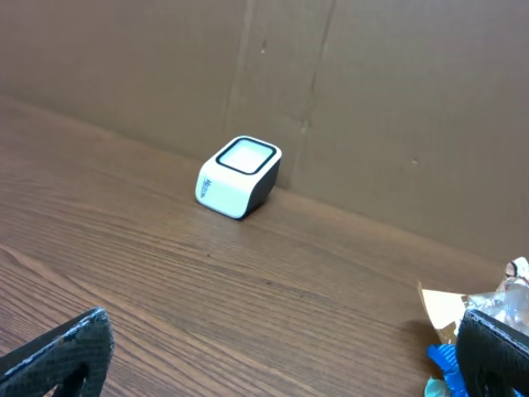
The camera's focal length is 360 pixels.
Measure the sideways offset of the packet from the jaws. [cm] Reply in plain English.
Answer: Best guess: 25.1 centimeters to the right.
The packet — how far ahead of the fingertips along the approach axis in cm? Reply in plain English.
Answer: Roughly 22.0 centimeters.
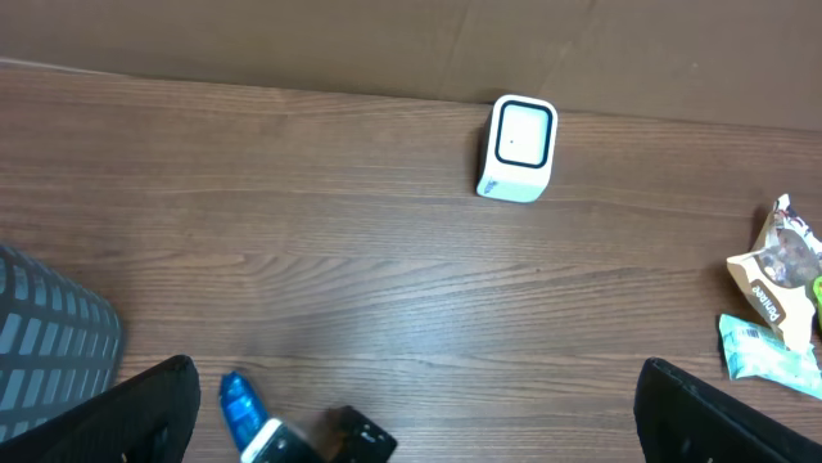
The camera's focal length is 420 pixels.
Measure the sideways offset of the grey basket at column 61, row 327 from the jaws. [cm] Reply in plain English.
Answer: Best guess: 28.5 centimeters to the left.
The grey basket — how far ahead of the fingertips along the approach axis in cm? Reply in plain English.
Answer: Roughly 19.3 centimeters.
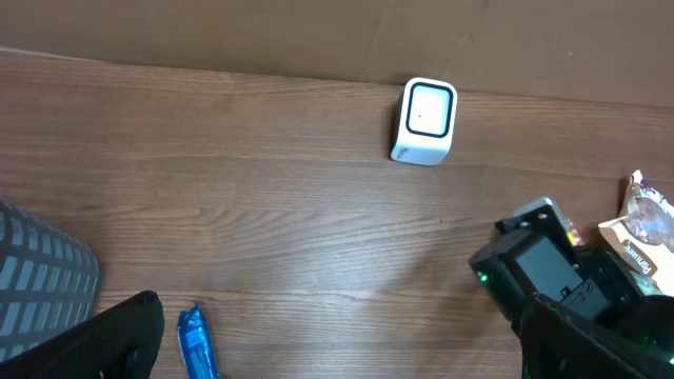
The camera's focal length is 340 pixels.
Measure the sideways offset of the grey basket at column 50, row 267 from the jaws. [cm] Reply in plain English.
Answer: Best guess: 28.4 centimeters to the left.
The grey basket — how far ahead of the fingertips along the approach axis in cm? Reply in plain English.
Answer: Roughly 19.3 centimeters.
